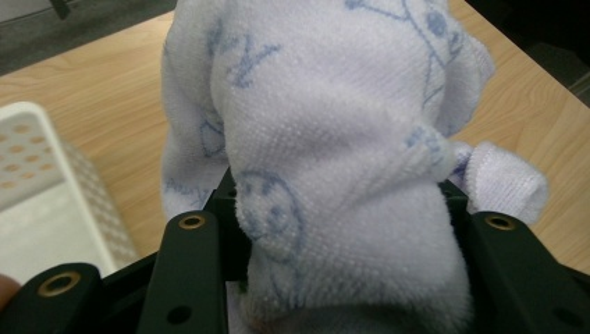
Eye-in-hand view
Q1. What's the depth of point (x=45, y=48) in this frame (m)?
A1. 1.038 m

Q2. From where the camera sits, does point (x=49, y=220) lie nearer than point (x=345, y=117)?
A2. No

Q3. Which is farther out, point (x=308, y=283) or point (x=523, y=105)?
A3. Point (x=523, y=105)

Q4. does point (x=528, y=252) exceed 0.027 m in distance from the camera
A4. Yes

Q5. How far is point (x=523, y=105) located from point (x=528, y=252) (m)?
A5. 0.363 m

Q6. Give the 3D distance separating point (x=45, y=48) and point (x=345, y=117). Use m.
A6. 1.374 m

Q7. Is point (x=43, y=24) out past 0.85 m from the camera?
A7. Yes

